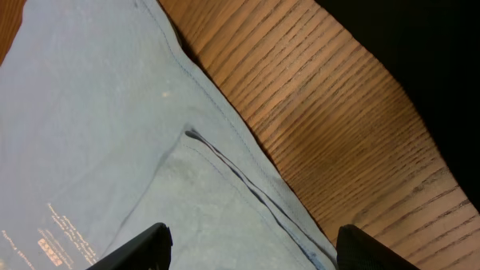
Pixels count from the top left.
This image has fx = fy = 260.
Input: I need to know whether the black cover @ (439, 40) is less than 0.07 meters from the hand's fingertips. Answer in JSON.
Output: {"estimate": false}
